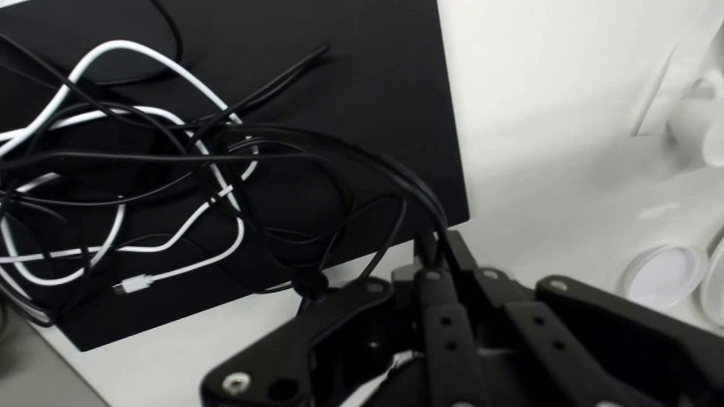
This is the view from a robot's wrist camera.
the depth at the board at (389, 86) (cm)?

About 28.2 centimeters

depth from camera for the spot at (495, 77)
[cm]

About 30.1 centimeters

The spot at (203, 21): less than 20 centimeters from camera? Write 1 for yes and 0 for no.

0

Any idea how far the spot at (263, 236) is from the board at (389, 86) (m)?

About 0.144 meters

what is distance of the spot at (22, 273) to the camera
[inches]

About 10.5 inches

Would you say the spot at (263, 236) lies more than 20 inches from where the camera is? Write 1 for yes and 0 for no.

0

